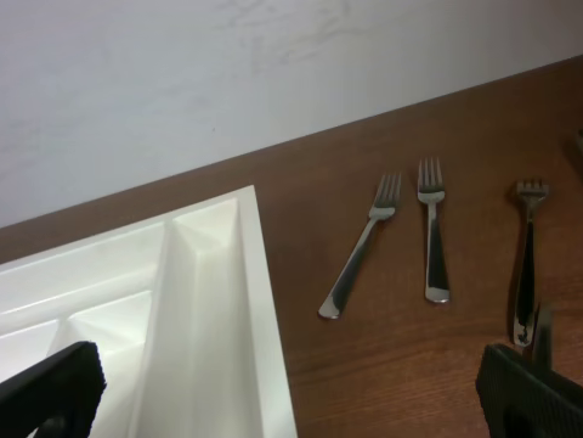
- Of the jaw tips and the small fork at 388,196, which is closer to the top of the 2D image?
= the small fork at 388,196
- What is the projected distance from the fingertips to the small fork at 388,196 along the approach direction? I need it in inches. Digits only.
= 12.7
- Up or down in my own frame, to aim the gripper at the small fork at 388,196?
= down
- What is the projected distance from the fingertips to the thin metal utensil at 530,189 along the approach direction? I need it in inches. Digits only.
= 10.9
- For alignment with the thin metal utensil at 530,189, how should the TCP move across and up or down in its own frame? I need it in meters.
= right: 0.229 / down: 0.058
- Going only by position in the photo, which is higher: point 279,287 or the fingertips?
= point 279,287
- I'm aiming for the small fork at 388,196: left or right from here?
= right
